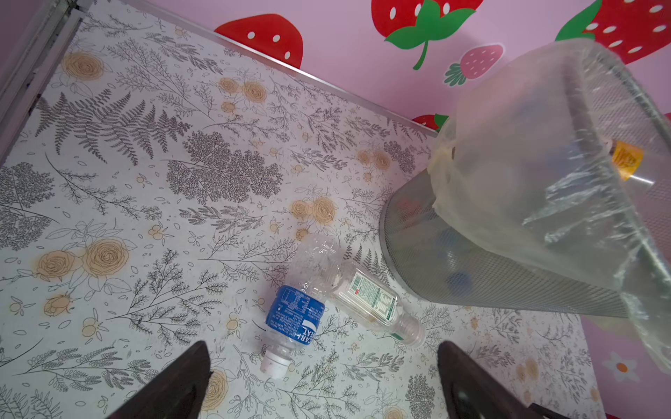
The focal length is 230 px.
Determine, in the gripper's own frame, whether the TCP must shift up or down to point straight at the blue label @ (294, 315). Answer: down
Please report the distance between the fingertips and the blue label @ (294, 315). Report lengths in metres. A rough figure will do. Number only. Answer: 0.18
